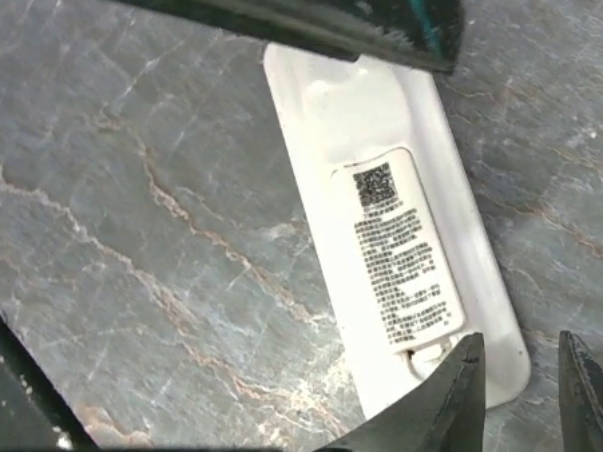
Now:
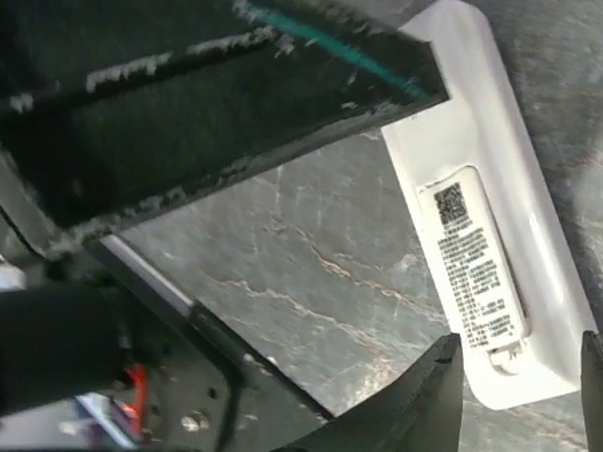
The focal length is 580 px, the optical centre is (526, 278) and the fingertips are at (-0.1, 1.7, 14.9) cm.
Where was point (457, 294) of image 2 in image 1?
[376, 283]
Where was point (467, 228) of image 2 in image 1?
[394, 210]
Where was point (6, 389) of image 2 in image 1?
out of view
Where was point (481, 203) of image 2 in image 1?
[415, 187]
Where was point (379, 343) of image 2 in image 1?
[188, 311]
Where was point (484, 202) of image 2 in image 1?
[418, 187]
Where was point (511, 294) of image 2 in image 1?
[449, 282]
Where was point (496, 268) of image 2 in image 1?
[431, 251]
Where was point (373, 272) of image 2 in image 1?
[225, 226]
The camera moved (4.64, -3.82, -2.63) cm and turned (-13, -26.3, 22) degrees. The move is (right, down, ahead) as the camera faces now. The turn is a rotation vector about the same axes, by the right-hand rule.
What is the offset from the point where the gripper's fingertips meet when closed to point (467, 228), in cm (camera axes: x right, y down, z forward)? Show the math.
Same point in image 1: (394, 210)
Lens distortion: small
Without the rotation = (394, 210) rotated by (13, 26.3, -22) degrees = (616, 78)
Shift in y = 78 - 228 = -150 px
Pixels from centre = 78 - 278 = -200 px
Depth = (focal length × move down - pixels from centre × move ahead) / shift = (580 × (-3.82) - (-200) × (-2.63)) / (-150) = (-2215.6 - 526) / (-150) = -2741.6 / (-150) = 18.3 cm
Right of the camera = (x - centre x) × depth / focal length = (467 - 526) × 18.3 / 580 = -1.9 cm
Down from the camera = (y - centre y) × depth / focal length = (228 - 278) × 18.3 / 580 = -1.6 cm
From the fingertips = (right, down, depth) - fingertips = (-1.9, -1.6, 18.3) - (-0.1, 1.7, 14.9) = (-1.8, -3.3, 3.4) cm
Is that point where the fingertips would close? no
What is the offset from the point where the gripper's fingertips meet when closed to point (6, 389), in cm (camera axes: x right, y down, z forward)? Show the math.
Same point in image 1: out of view, so can't triangulate
Depth ≈ 26.0 cm
Right of the camera ≈ -23.6 cm
Down from the camera ≈ 5.0 cm
From the fingertips = (right, down, depth) - fingertips = (-23.6, 5.0, 26.0) - (-0.1, 1.7, 14.9) = (-23.5, 3.3, 11.1) cm
Is that point where the fingertips would close? no
